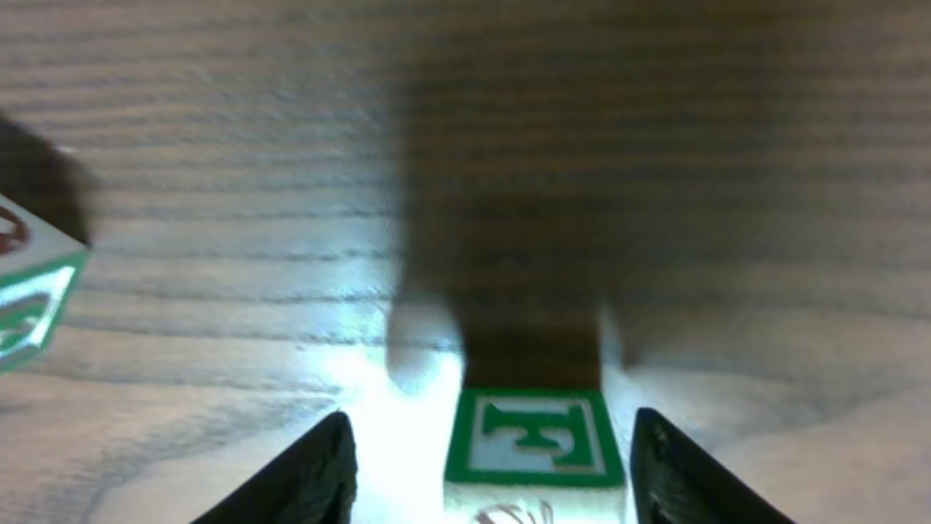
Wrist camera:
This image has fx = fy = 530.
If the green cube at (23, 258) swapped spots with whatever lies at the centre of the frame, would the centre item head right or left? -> Left.
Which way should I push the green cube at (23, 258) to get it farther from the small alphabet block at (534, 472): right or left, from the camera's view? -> Left.
